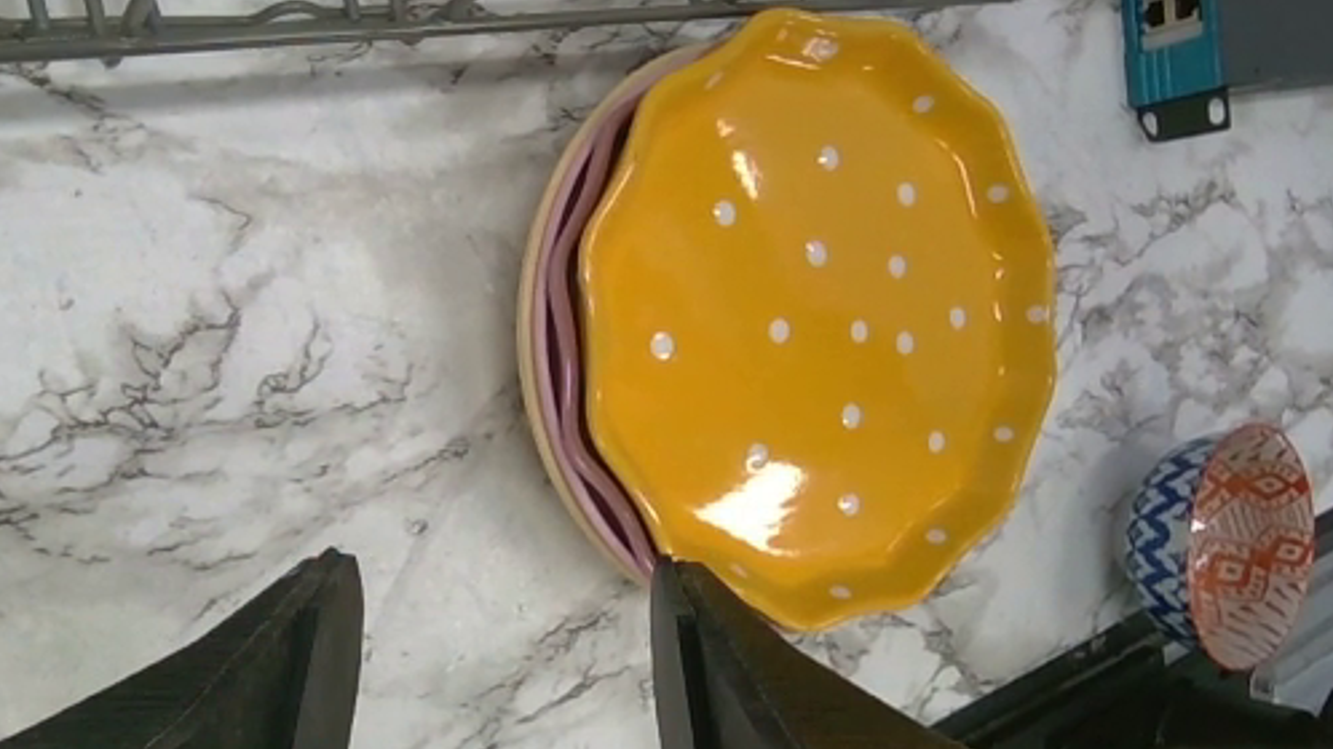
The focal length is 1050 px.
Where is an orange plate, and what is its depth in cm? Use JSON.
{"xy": [820, 266], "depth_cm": 34.7}
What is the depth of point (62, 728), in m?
0.086
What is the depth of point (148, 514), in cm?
28.8
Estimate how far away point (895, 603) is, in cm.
35.3
